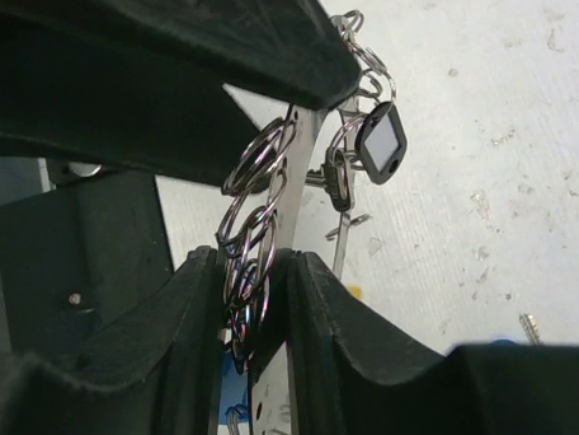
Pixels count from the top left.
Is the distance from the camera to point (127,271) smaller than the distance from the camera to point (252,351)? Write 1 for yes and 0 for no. 0
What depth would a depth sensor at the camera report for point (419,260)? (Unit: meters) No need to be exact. approximately 0.39m
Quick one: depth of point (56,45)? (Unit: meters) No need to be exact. approximately 0.14m
